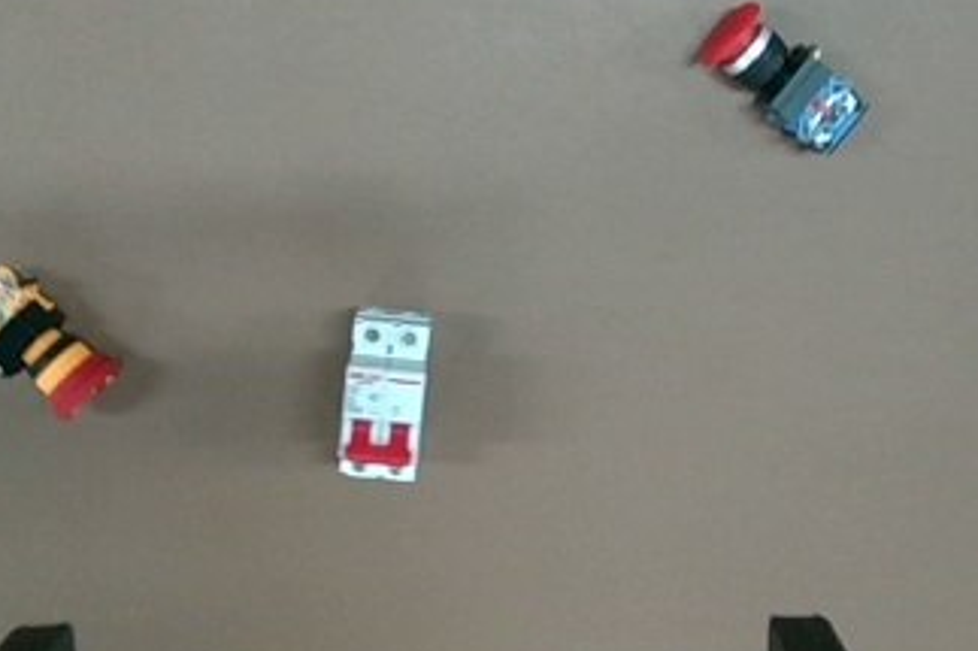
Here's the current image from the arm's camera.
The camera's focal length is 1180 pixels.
length (the white breaker at column 383, row 413)	78 millimetres
the white breaker at column 383, row 413 real width	34 millimetres
